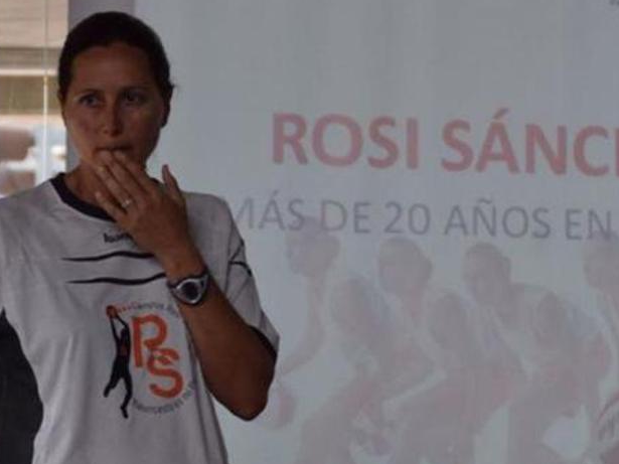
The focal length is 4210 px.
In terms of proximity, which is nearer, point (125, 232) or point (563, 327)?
point (125, 232)

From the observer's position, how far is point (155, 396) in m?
4.17

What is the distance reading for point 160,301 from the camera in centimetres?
422

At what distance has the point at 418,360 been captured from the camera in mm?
8404

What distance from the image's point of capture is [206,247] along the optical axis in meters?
4.43

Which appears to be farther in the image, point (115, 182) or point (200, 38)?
point (200, 38)

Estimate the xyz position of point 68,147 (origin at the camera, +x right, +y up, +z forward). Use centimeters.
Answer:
(-42, 15, 735)

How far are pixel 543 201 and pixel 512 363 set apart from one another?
0.34 m

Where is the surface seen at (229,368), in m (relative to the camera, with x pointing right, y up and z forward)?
(-0.08, -0.14, 4.23)

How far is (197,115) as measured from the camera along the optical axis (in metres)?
8.23

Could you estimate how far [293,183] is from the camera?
835 cm

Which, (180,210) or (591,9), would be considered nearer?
(180,210)

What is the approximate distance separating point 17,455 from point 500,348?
170 inches

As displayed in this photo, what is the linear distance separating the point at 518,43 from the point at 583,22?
0.51ft

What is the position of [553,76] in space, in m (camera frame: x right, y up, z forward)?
(0.49, 0.31, 8.51)

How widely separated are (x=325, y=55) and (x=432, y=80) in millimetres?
226

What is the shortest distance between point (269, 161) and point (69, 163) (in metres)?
0.83

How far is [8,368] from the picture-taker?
423 cm

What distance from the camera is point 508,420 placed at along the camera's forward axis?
8.43 m

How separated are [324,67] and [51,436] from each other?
168 inches

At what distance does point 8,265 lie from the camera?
4261 millimetres
